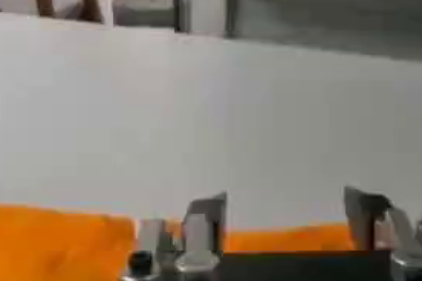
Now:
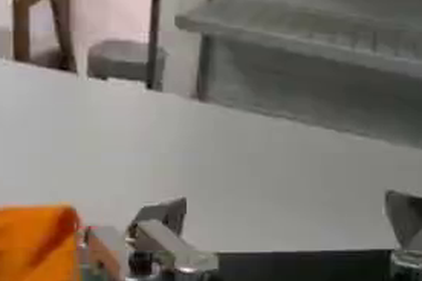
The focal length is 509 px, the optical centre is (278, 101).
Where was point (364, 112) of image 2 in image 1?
[404, 38]
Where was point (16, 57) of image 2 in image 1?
[40, 13]
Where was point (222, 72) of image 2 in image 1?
[251, 9]
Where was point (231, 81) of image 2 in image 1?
[262, 17]
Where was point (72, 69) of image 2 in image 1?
[97, 20]
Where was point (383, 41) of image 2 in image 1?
out of view
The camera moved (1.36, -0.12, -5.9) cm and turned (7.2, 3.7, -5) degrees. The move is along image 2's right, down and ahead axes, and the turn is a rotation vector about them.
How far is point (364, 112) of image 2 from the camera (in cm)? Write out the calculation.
Same point in image 1: (404, 38)
Lens distortion: small
With the camera's turn undone = (404, 38) rotated by (-7.2, -3.7, 5) degrees = (371, 112)
Parallax in x = 371 - 364 = 7 px, too small to triangulate
Depth ≈ 169.7 cm
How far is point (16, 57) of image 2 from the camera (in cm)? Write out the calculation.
Same point in image 1: (40, 13)
Lens distortion: small
With the camera's turn undone = (40, 13) rotated by (-7.2, -3.7, 5) degrees = (9, 54)
Parallax in x = 9 - 16 = -7 px, too small to triangulate
Depth ≈ 147.4 cm
